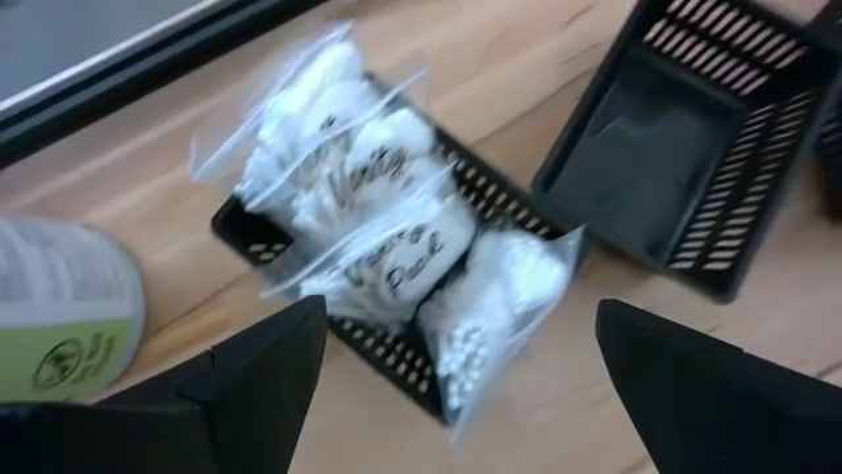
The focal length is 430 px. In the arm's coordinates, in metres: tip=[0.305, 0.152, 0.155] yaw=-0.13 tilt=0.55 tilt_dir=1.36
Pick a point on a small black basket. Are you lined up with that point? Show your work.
Small black basket: at (394, 362)
Spot straight below the gripper: (436, 322)
Error right in the image ≈ -0.021 m
Error up in the image ≈ -0.020 m
Image right, in the arm's axes = (cos(yaw), sin(yaw)) = (cos(-0.13), sin(-0.13)) = (0.992, -0.130)
Image up, in the arm's axes = (-sin(yaw), cos(yaw)) = (0.130, 0.992)
Move = error right × image right + error up × image up = -0.021 × (0.992, -0.130) + (-0.020) × (0.130, 0.992) = (-0.023, -0.017) m
New position = tip + move = (0.305, 0.152) + (-0.023, -0.017) = (0.282, 0.135) m
Length of the move = √((-0.023)² + (-0.017)²) = 0.029 m
Lined up (within 0.02 m)? 0.029 ≥ 0.02, so no
